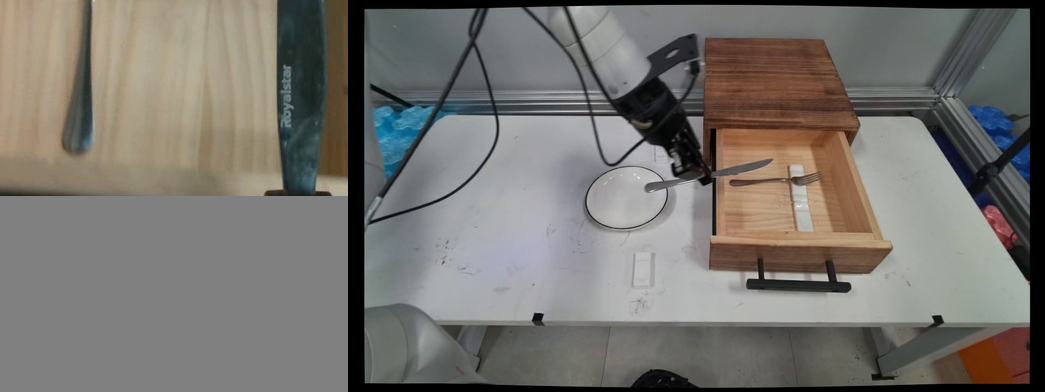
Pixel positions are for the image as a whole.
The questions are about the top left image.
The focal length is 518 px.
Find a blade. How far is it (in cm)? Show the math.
Position in the image: (299, 83)
Edges: (277, 57), (325, 57)
Size in the image = 325 - 277 = 48 px
Real size ~ 1.6 cm
Depth = focal length * real size / size in the image = 518 * 1.6 / 48 = 17.3 cm
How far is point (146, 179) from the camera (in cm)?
27.2
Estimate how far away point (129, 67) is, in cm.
39.1
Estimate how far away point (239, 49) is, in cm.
40.1
